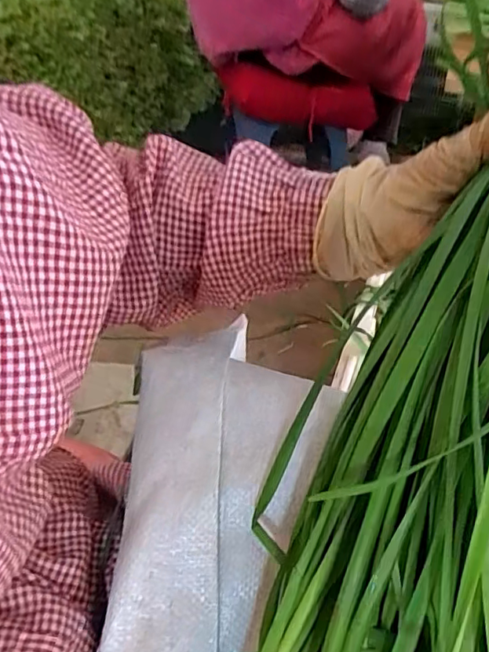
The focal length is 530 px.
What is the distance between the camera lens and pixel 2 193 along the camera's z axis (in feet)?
0.789

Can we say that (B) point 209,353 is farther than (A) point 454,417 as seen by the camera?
Yes

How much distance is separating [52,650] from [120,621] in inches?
1.26

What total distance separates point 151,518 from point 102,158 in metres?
0.197

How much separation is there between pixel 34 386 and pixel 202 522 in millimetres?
115

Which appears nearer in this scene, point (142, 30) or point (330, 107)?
point (330, 107)

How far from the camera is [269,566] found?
11.36 inches

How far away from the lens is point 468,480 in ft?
0.599

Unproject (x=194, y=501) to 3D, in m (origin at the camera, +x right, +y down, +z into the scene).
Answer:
(-0.025, 0.100, 0.294)

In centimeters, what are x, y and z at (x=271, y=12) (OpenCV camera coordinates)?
(7.3, -59.9, 112.7)

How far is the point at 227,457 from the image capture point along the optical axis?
310mm

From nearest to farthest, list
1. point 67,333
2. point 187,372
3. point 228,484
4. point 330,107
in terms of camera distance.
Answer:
point 67,333 < point 228,484 < point 187,372 < point 330,107

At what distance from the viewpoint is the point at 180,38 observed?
186.3 centimetres

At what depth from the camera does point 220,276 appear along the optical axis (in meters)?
0.342

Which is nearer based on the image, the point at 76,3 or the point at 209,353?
the point at 209,353

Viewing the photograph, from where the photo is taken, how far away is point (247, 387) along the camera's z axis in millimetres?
333

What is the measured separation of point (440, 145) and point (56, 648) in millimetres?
324

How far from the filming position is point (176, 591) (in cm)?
28.0

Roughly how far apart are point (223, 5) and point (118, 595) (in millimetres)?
1163

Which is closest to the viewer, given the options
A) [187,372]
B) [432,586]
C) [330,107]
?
[432,586]

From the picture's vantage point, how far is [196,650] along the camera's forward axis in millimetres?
269

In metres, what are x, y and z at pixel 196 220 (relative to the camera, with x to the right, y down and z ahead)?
(-0.024, -0.060, 0.342)

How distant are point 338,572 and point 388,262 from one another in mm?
182
